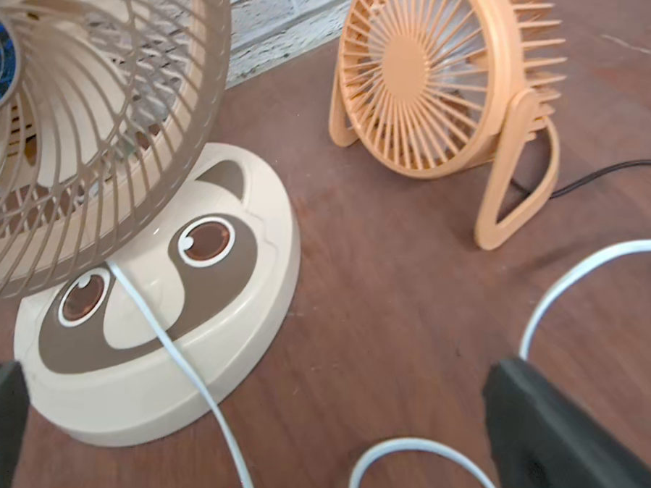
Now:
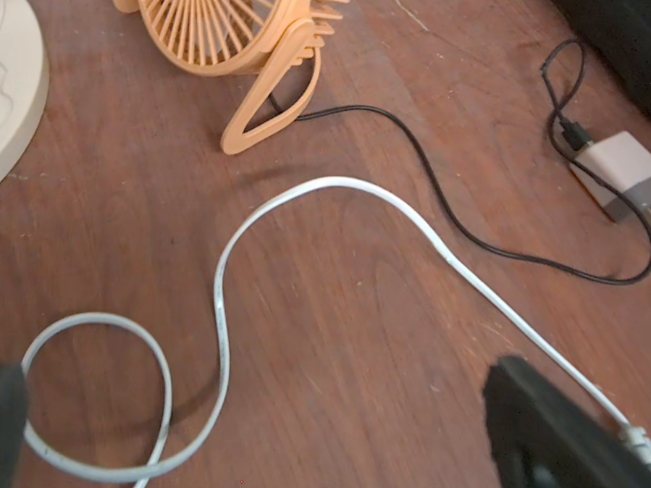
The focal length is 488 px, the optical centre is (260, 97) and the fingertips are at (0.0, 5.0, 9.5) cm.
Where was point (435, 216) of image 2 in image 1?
out of view
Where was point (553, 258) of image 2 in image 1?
out of view
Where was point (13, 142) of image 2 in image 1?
[285, 283]
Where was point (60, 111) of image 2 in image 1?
[314, 248]
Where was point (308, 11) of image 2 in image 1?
[526, 82]
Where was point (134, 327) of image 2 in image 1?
[446, 451]
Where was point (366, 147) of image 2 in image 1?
[650, 206]
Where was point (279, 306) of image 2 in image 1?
[611, 413]
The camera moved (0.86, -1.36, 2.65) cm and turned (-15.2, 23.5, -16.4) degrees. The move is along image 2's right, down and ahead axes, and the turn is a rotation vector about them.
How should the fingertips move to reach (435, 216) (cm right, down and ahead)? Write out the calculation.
Same point in image 1: out of view, so can't triangulate
Depth ≈ 29.5 cm
Right of the camera ≈ 10.6 cm
Down from the camera ≈ 6.7 cm
Offset = (right, down, depth) − fingertips = (10.6, 6.7, 29.5) − (0.0, 5.0, 9.5) = (10.6, 1.7, 20.0) cm
Would the fingertips close on that exact spot? no
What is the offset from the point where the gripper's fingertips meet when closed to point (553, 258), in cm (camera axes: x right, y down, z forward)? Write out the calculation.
Same point in image 1: out of view, so can't triangulate
Depth ≈ 29.1 cm
Right of the camera ≈ 17.6 cm
Down from the camera ≈ 9.0 cm
Offset = (right, down, depth) − fingertips = (17.6, 9.0, 29.1) − (0.0, 5.0, 9.5) = (17.6, 4.0, 19.6) cm
Would the fingertips close on that exact spot? no
